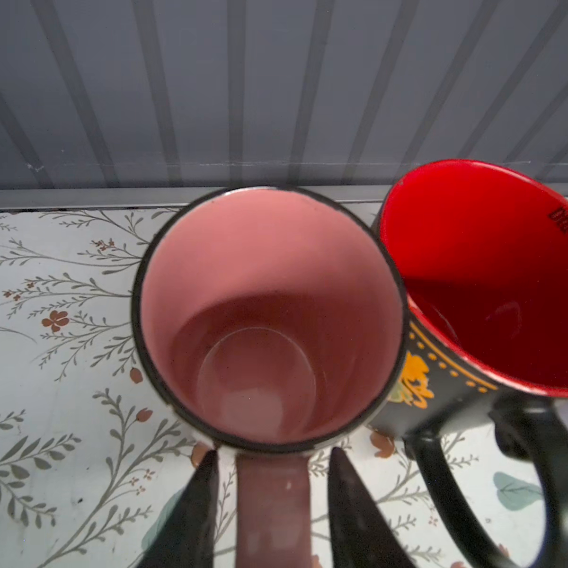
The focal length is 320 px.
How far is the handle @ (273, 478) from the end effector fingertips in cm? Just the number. 1.3
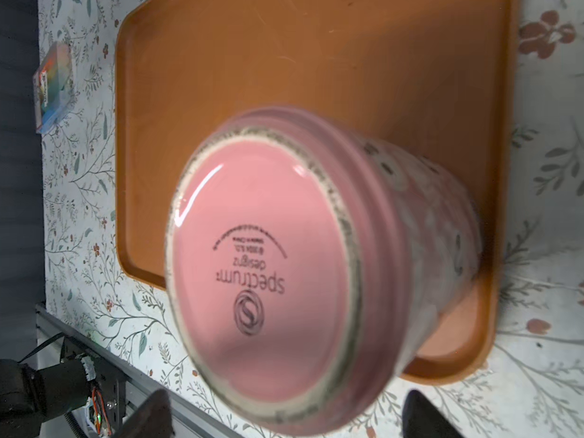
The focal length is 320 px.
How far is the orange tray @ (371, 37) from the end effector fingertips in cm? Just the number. 18.2
